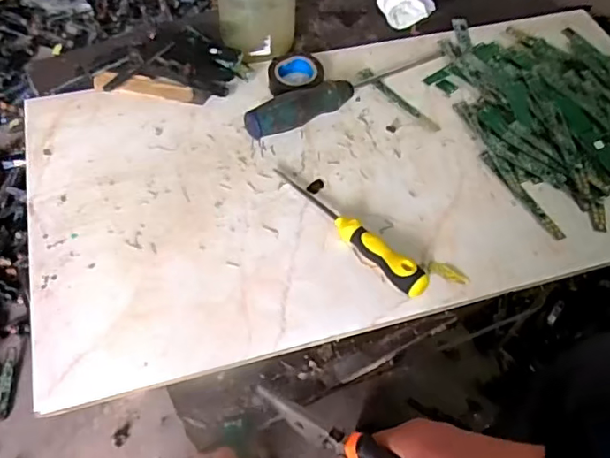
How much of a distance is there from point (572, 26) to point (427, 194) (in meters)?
0.281

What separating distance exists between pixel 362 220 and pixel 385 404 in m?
0.449

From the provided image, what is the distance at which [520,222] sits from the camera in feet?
1.486

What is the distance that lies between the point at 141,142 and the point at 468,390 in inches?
22.79

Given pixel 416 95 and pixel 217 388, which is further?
pixel 416 95

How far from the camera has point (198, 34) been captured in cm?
53.7

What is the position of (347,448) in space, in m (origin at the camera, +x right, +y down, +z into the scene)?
(0.026, 0.133, 0.340)

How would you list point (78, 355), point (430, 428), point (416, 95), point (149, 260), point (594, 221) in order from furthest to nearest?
point (416, 95) → point (594, 221) → point (149, 260) → point (78, 355) → point (430, 428)

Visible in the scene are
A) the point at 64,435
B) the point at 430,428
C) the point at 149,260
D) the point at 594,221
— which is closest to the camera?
the point at 430,428

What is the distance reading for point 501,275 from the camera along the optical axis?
423 millimetres

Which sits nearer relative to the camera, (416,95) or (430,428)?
(430,428)

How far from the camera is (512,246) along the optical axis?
1.440 ft

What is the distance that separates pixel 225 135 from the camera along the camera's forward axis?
0.485 meters

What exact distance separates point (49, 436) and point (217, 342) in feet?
1.687

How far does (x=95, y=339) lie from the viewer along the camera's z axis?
378mm

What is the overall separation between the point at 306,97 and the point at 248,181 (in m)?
0.088

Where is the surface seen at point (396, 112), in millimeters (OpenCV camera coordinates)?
(83, -106, 511)

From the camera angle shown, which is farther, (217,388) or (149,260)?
(149,260)

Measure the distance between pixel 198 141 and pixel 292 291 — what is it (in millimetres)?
162

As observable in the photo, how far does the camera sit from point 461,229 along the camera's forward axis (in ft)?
1.460

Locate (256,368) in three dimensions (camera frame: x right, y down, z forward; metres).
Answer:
(-0.033, 0.095, 0.380)

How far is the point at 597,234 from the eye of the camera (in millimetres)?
447

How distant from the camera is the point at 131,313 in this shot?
39.0 cm
